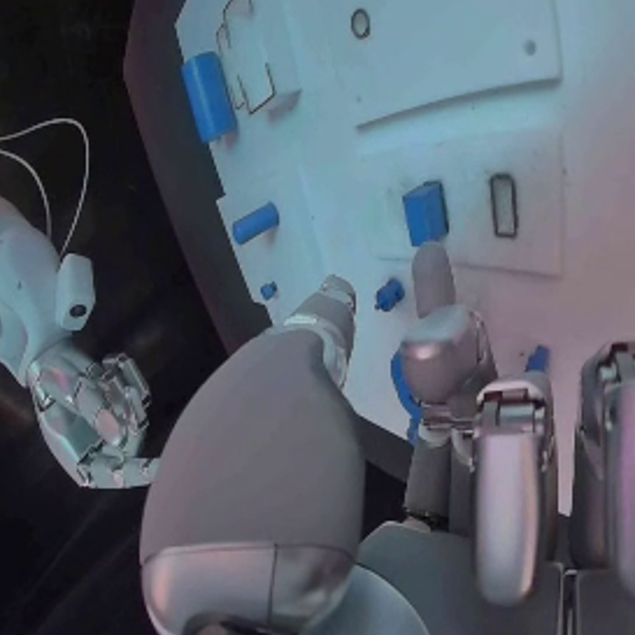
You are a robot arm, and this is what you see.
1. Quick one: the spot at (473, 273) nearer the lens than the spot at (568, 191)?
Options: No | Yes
No
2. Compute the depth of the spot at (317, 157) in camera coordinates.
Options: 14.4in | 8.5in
8.5in
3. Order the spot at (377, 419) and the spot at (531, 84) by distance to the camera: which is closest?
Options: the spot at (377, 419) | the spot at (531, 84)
the spot at (531, 84)
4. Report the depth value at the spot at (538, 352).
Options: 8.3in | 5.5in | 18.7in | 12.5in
5.5in
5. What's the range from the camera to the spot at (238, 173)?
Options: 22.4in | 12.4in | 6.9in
12.4in
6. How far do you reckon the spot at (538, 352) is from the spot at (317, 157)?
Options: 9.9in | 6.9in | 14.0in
6.9in
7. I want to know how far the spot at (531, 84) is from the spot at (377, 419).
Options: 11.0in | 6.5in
11.0in
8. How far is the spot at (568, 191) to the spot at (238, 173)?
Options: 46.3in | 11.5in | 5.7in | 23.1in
11.5in
